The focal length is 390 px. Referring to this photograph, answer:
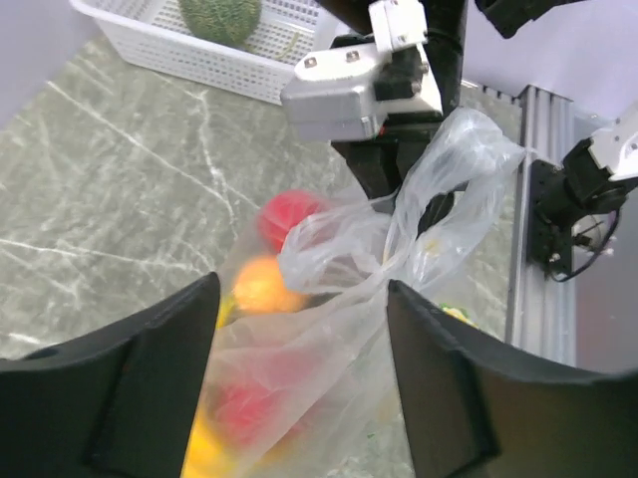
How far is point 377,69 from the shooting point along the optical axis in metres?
0.157

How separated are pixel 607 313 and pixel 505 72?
468 millimetres

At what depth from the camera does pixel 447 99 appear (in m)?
0.227

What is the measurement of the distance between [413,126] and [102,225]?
15.93 inches

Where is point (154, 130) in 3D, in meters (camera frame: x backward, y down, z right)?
(-0.536, -0.153, -0.226)

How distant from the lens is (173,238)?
0.474 metres

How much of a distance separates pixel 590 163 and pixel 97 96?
0.664 meters

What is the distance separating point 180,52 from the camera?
1.716ft

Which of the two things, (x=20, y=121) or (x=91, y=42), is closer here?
(x=20, y=121)

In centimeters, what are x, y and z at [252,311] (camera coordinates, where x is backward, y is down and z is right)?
(-39.2, 7.0, -6.5)

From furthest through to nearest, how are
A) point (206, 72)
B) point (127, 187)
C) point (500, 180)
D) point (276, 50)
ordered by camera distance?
point (276, 50) > point (206, 72) > point (127, 187) > point (500, 180)

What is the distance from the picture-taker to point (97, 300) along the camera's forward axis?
42.6cm

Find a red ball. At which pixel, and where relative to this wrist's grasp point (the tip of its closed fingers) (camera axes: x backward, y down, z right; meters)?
(287, 215), offset (-0.283, -0.046, -0.027)

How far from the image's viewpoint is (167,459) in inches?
4.05

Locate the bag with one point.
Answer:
(329, 330)

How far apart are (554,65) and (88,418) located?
0.863 metres

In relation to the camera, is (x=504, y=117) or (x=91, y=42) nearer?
(x=91, y=42)

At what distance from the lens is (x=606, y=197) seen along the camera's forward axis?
48.2cm

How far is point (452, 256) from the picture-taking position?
0.221 meters
